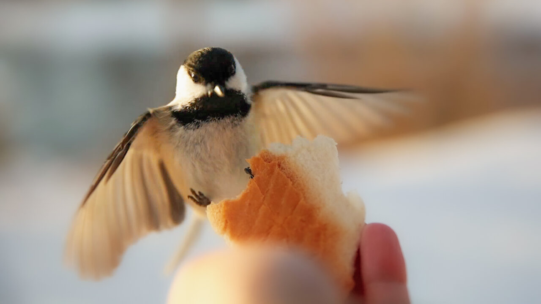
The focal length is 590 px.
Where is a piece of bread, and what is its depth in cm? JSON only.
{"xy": [296, 207], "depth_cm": 17.9}
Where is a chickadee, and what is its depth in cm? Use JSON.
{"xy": [204, 150], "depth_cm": 19.6}
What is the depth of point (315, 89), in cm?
20.8
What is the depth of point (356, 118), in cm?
22.4
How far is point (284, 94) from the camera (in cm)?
21.4
